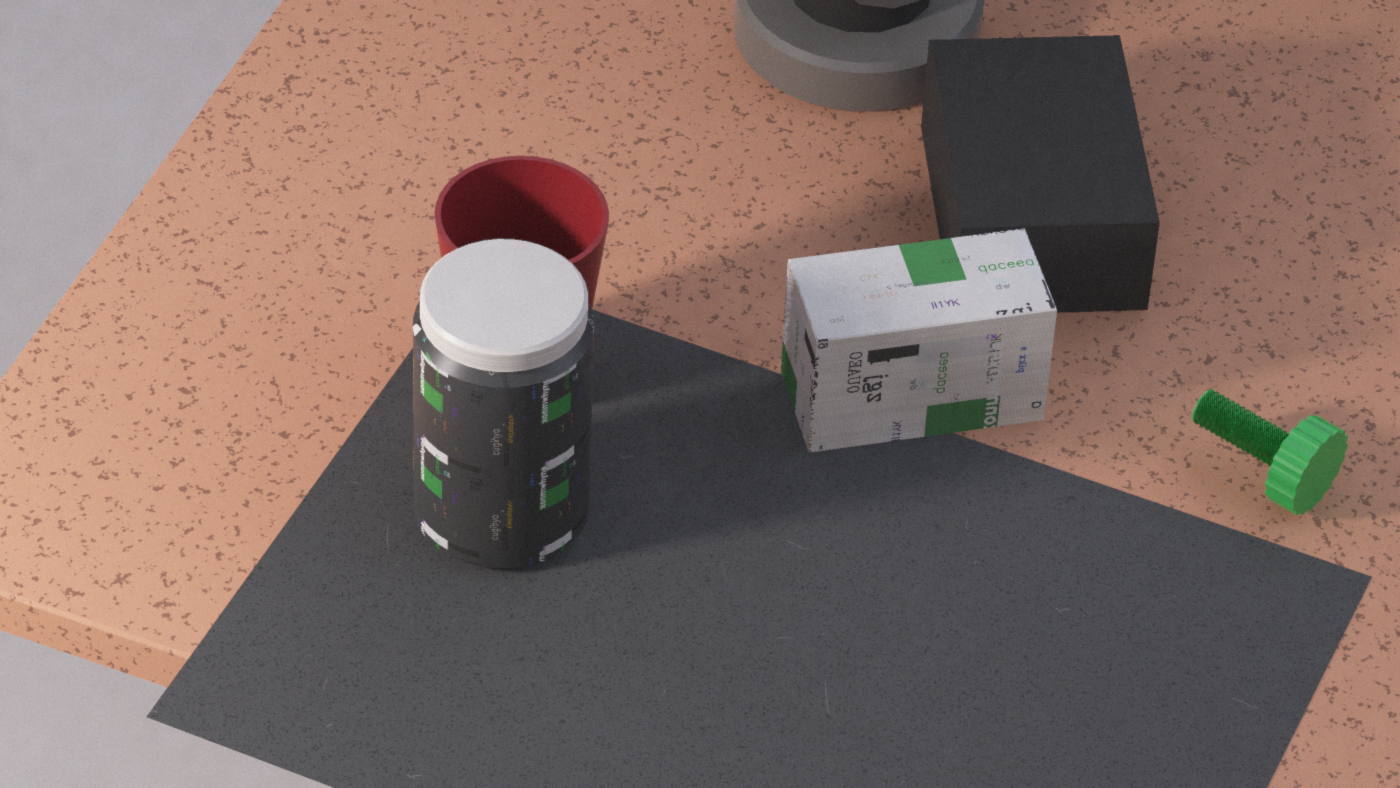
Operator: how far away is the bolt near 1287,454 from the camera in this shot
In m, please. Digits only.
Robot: 2.49
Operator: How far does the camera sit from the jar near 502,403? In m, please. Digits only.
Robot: 2.39
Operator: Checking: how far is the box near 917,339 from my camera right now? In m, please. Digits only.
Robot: 2.50
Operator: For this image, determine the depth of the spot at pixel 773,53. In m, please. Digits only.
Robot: 2.72
